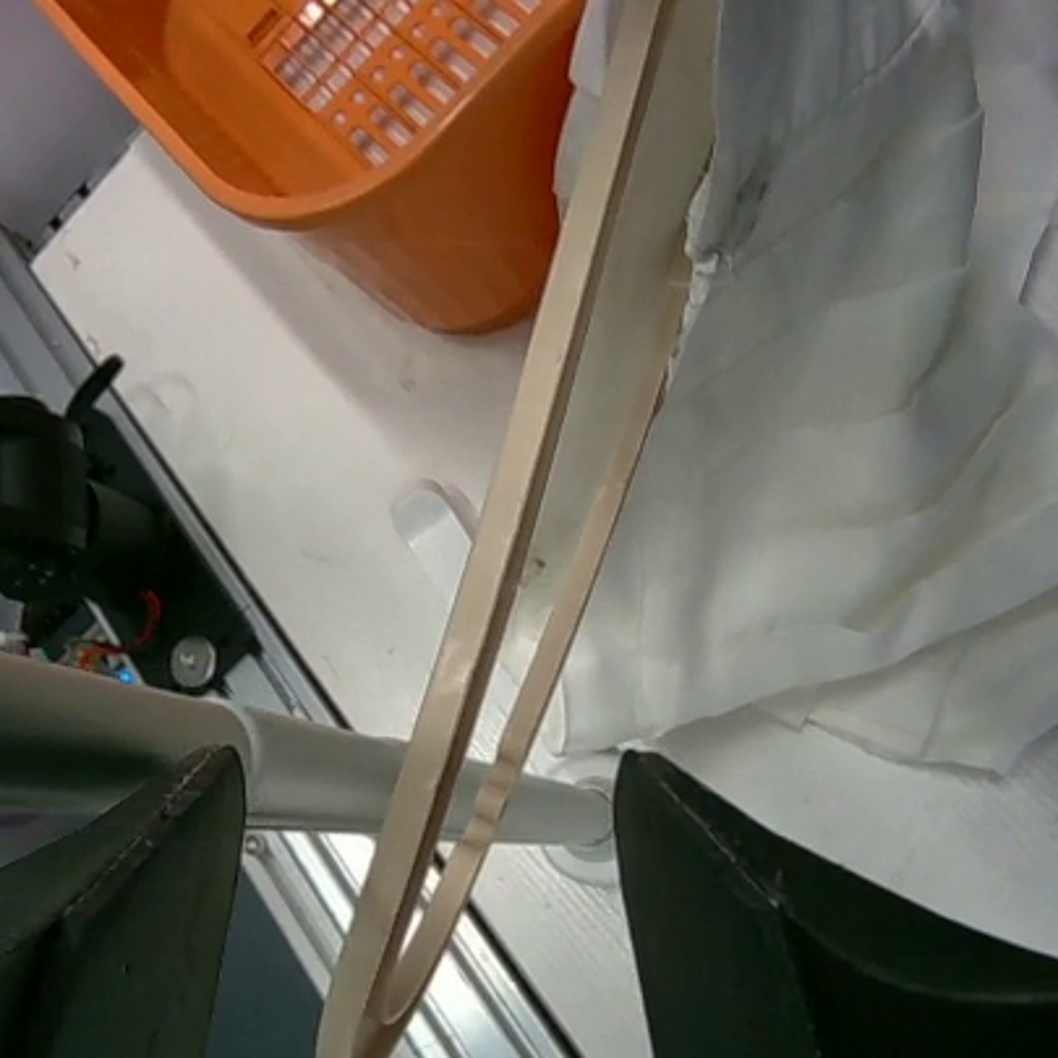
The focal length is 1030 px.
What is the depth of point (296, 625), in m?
0.559
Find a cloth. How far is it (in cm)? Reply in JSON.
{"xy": [889, 536], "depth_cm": 41.9}
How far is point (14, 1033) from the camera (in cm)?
6.8
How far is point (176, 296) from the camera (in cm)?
63.9
